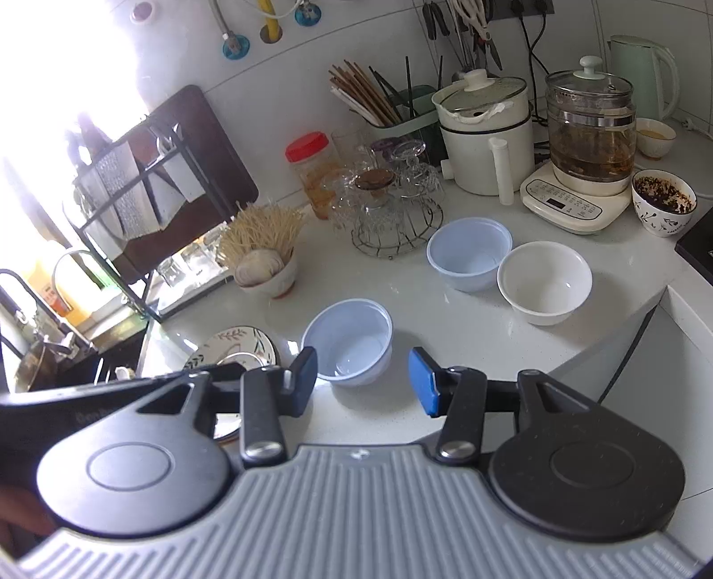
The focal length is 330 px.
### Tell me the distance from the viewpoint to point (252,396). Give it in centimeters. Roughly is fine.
Roughly 8cm from the viewpoint.

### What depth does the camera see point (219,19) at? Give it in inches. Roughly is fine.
Somewhere near 18in.

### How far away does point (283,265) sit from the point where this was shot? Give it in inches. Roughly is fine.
Around 20in.

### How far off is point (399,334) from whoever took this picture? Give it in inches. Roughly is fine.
Its depth is about 17in.

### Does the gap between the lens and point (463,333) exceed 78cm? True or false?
False

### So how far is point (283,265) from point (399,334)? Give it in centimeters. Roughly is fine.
I get 21cm.

